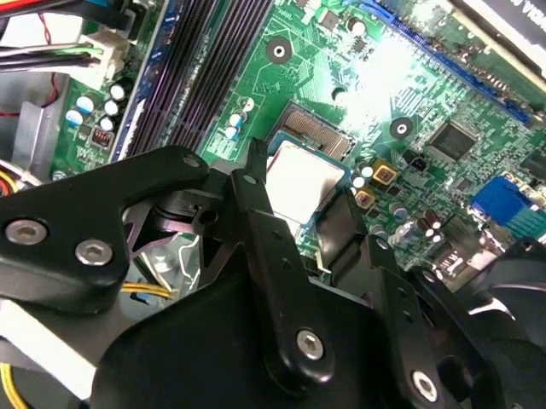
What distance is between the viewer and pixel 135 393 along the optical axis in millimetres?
49

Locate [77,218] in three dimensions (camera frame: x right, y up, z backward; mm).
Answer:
(-40, -3, -69)

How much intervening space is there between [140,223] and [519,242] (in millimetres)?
161

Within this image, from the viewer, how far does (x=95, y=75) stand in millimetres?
139

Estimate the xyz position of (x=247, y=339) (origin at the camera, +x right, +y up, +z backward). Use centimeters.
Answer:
(-0.5, -2.7, -6.5)

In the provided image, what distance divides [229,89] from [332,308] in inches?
4.79

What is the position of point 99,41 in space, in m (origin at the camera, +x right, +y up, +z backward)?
(-0.069, 0.065, -0.134)

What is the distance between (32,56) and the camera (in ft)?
0.384

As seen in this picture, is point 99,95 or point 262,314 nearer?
point 262,314

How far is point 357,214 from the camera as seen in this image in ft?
0.452

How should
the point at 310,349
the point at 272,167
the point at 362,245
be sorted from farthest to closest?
1. the point at 272,167
2. the point at 362,245
3. the point at 310,349

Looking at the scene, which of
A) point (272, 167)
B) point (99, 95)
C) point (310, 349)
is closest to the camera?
point (310, 349)

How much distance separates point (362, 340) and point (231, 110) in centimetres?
12.9

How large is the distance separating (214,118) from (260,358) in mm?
135

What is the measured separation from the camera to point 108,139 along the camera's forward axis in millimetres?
171

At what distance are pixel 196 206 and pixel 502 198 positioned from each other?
0.555ft

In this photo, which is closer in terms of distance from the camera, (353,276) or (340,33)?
(353,276)

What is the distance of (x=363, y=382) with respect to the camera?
69 mm

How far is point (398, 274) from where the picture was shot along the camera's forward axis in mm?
111

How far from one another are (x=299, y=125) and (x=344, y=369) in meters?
0.128

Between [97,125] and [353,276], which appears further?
[97,125]

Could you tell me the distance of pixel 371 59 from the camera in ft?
0.520

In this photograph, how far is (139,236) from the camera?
10.0cm
